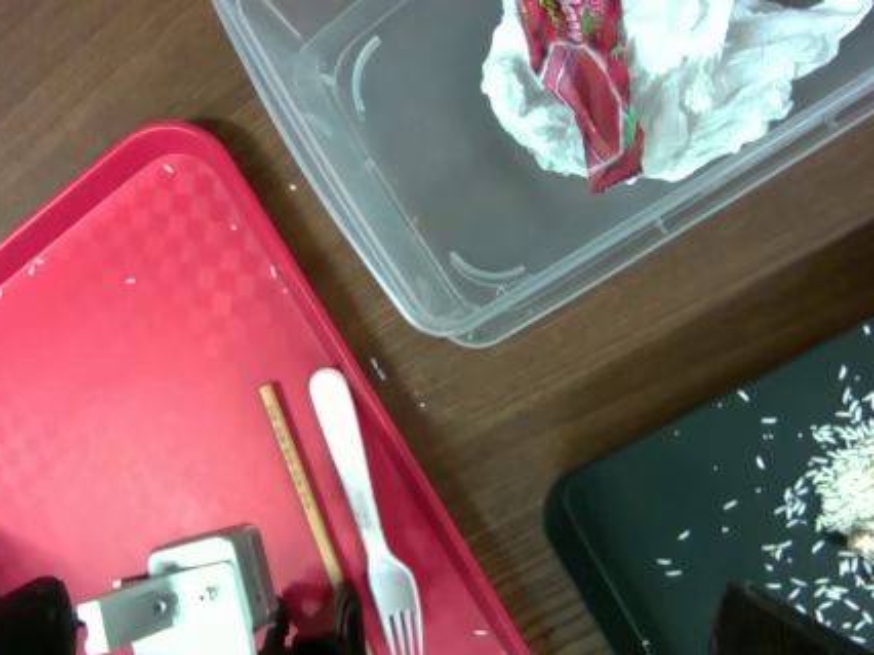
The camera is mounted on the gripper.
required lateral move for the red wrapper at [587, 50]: right
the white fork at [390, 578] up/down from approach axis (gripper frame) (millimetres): 179 down
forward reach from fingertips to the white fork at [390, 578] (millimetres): 205
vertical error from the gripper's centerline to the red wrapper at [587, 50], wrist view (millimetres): 77 up
